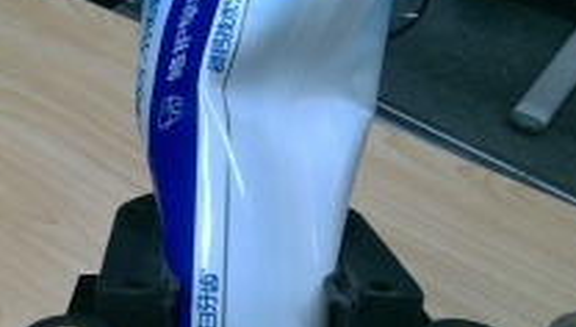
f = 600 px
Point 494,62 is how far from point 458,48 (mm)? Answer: 85 millimetres
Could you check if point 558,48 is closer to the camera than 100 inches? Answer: yep
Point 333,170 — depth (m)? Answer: 0.089 metres
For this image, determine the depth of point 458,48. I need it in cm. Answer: 151.4 centimetres
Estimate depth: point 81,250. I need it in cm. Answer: 32.0 centimetres
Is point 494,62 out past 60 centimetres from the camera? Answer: yep
